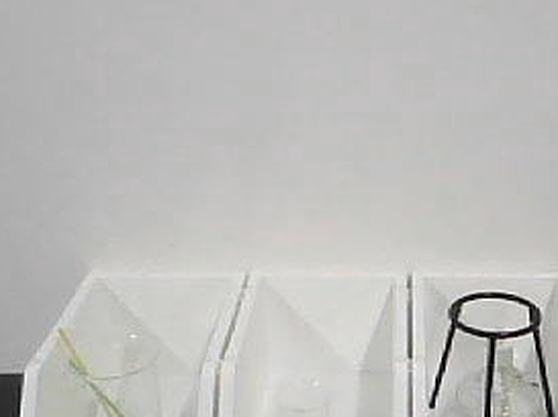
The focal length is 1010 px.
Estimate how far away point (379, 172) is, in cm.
94.8
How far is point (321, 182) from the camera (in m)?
0.954
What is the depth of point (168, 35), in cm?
89.4
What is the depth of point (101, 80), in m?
0.912
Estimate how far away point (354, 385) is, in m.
1.013
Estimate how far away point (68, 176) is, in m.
0.947
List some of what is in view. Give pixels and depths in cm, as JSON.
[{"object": "clear glass flask", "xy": [518, 413], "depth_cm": 92.0}, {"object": "black wire tripod stand", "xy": [456, 303], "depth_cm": 98.9}, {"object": "small clear glass beaker", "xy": [303, 399], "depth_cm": 97.0}, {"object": "clear beaker with yellow stick", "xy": [123, 387], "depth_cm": 99.0}]
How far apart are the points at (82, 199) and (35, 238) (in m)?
0.066
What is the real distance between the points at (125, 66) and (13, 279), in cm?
25.2
